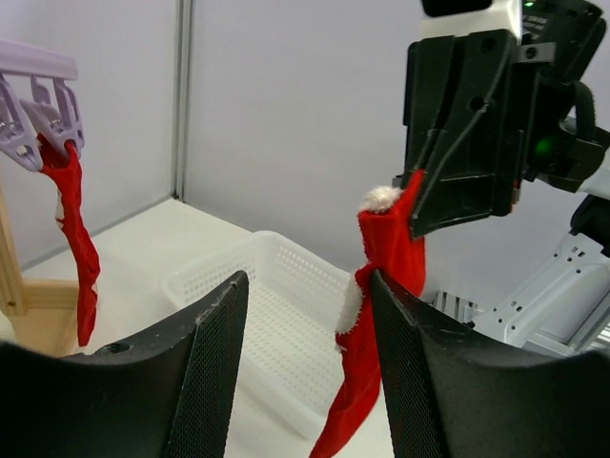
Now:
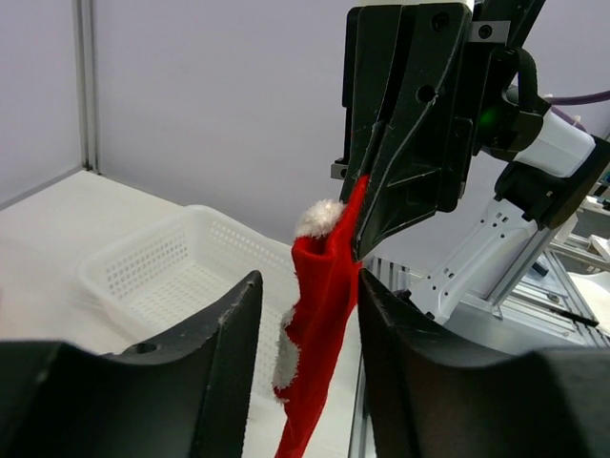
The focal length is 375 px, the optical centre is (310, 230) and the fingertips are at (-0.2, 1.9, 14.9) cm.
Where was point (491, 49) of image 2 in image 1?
[537, 68]
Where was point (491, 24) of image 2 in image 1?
[536, 46]
